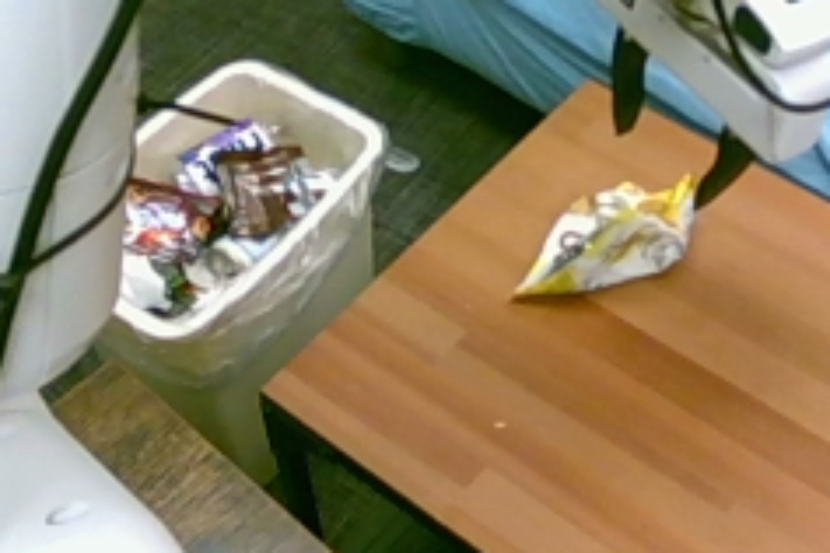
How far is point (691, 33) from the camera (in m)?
0.888
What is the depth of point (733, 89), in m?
0.872
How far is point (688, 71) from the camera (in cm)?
90.5
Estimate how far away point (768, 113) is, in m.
0.852
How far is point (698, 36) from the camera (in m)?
0.885
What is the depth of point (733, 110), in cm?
87.9
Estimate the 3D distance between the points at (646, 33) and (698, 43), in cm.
5.2
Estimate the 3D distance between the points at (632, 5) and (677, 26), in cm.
4.5
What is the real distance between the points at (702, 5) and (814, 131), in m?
0.109
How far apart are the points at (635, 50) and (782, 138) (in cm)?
14.9
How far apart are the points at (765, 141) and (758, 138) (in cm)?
0.6
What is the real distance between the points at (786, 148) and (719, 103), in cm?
5.8
